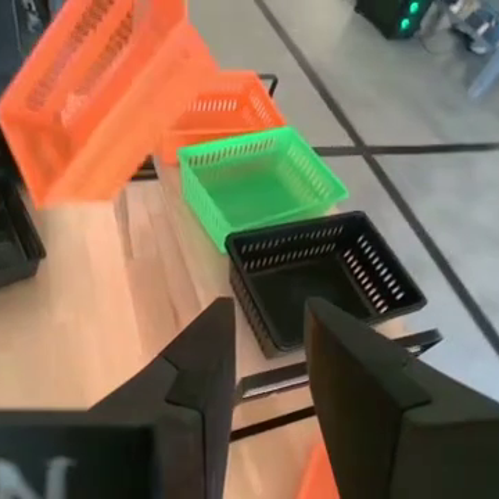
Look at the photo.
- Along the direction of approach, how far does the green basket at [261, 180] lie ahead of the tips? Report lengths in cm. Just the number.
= 43.9
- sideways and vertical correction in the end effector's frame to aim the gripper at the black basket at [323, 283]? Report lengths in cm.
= right by 9.6 / down by 14.2
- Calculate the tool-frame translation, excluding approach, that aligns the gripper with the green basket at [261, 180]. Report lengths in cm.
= right by 3.9 / down by 6.1
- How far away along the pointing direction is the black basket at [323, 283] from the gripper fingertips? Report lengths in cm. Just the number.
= 32.2
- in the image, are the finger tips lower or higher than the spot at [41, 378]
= higher
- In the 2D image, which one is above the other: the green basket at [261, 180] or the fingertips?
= the green basket at [261, 180]
